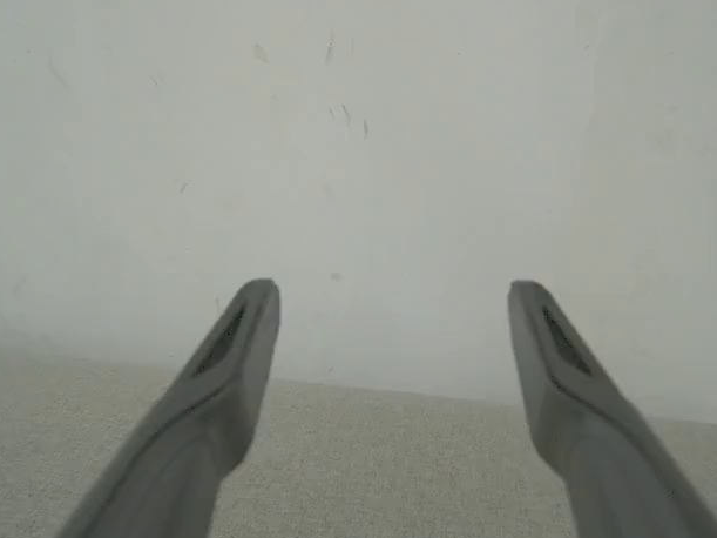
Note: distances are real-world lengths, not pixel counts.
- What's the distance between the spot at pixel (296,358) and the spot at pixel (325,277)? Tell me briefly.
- About 103 millimetres.
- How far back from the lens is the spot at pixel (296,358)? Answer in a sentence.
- The camera is 632 millimetres from the spot at pixel (296,358).
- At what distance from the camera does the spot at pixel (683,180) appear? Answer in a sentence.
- Its depth is about 485 millimetres.
